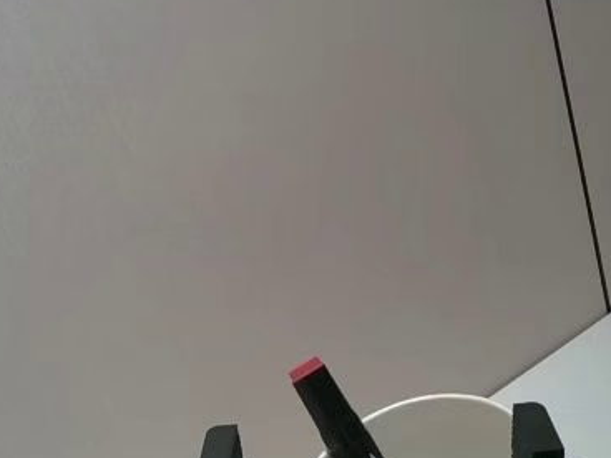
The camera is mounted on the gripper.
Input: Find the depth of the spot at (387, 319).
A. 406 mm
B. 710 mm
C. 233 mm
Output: A
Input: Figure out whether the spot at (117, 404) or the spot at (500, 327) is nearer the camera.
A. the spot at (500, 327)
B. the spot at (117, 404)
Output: B
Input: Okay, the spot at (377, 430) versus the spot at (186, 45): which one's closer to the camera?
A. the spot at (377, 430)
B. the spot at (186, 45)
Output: A
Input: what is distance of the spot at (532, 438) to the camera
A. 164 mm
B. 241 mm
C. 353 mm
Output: A
